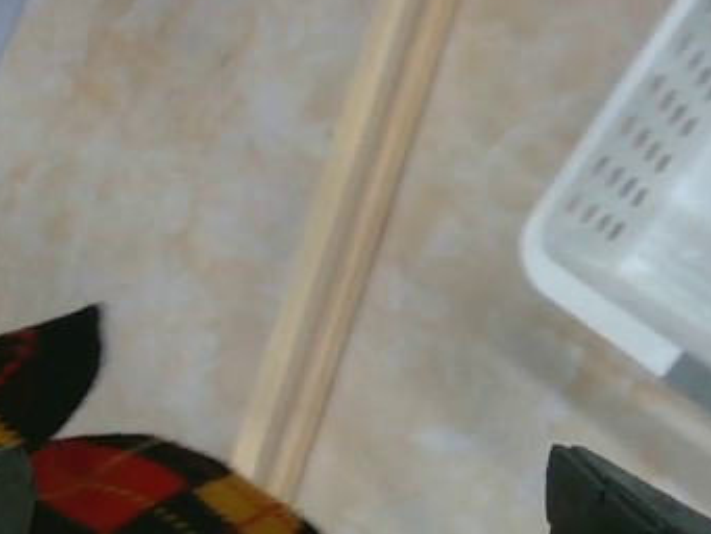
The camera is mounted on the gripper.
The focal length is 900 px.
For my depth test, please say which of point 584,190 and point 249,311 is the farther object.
point 249,311

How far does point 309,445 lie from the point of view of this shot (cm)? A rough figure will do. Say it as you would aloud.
forty-three centimetres

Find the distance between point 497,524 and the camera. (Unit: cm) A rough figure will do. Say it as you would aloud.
thirty-eight centimetres

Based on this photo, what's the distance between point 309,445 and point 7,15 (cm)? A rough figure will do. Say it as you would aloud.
thirty-seven centimetres

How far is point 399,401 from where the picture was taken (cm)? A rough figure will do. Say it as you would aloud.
forty-one centimetres

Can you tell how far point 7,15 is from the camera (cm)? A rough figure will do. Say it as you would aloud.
sixty centimetres

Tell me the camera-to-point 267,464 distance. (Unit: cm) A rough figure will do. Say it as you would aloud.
forty centimetres

